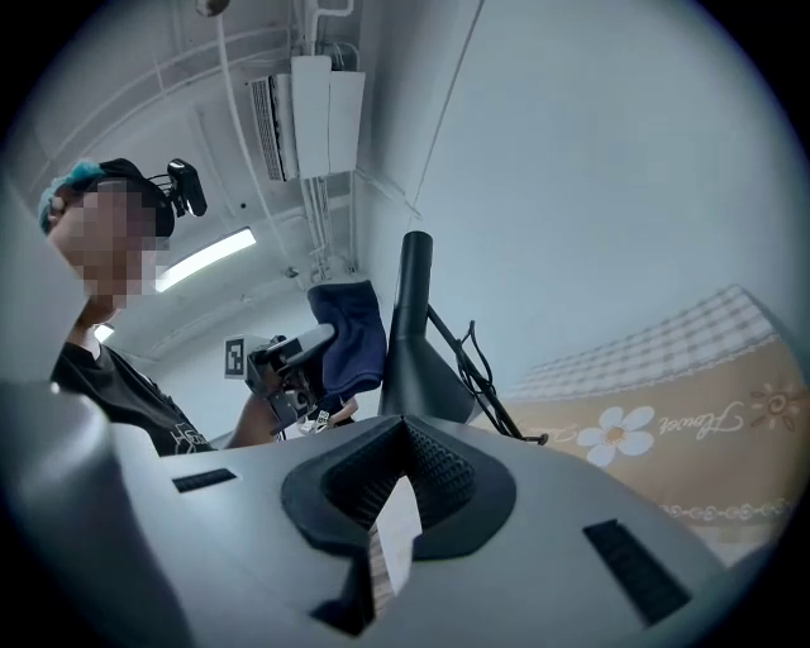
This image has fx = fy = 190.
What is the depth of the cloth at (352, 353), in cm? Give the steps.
Physical size: about 14.5 cm
Opposite edges: (341, 283), (359, 392)
Size in pixels = sqrt((359 - 341)^2 + (392 - 283)^2) = 110 px
Distance = focal length * physical size / size in pixels = 190 * 14.5 / 110 = 25.0 cm
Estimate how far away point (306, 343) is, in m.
0.232
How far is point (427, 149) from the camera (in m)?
0.985
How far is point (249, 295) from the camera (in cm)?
221.8
